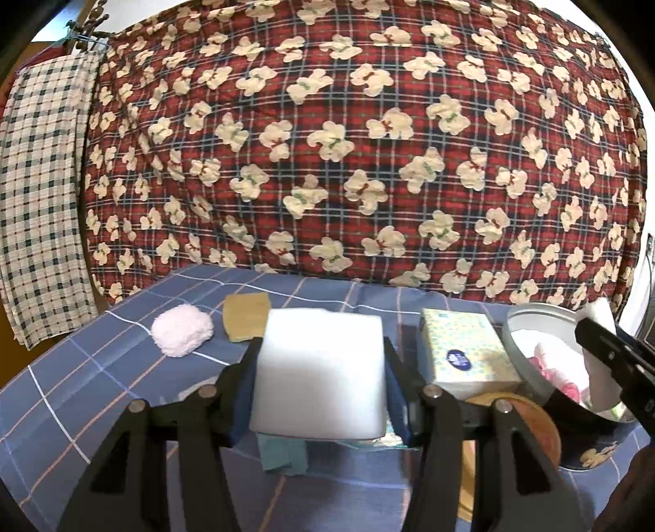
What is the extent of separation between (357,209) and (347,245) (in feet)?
0.221

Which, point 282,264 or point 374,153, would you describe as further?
point 282,264

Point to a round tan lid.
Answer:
[544, 431]

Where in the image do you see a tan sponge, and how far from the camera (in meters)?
(245,319), 0.279 meters

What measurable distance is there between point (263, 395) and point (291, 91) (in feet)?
1.464

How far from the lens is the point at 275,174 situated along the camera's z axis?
16.15 inches

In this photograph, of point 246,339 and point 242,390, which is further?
point 246,339

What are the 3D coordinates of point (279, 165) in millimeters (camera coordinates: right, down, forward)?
(-71, -200, 399)

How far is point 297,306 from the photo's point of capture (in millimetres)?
387

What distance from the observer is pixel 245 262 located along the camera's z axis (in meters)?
0.527

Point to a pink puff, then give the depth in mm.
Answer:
(182, 331), 251 mm

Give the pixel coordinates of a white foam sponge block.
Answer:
(319,372)

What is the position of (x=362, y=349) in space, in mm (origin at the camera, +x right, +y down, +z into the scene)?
(18, 30, 103)

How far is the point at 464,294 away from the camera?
1.462 ft

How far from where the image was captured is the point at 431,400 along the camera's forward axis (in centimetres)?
7.1

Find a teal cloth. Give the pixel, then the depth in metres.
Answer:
(282, 454), 0.149 metres

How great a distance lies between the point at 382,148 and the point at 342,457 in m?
0.410

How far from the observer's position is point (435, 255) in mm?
419

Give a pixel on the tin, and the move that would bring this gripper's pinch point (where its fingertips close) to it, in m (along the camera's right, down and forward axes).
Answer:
(532, 319), offset (0.333, 0.027, 0.155)

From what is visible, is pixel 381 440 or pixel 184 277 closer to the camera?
pixel 381 440

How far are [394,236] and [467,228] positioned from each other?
0.140 m

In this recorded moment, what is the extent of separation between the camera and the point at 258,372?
95 millimetres

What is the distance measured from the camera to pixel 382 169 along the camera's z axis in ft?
1.218
